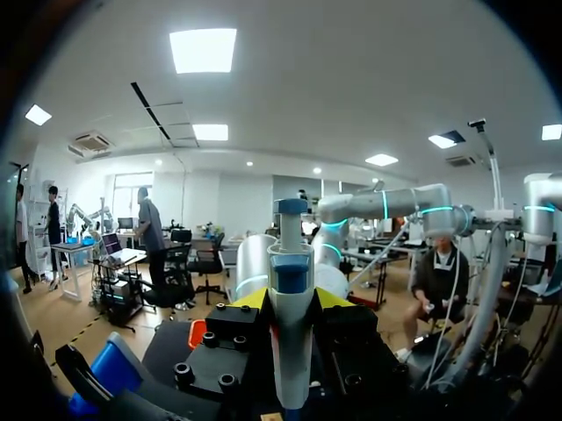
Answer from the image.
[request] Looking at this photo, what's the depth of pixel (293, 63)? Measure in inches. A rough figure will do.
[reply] Roughly 52 in.
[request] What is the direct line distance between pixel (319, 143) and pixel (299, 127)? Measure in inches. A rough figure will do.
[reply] About 30 in apart.
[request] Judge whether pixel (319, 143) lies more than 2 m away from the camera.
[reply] Yes.
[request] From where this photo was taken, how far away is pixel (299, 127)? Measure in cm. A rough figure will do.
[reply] Approximately 278 cm.
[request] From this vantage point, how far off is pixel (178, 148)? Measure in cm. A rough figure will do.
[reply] Depth: 312 cm.
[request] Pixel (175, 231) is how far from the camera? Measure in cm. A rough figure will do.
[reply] Approximately 218 cm.
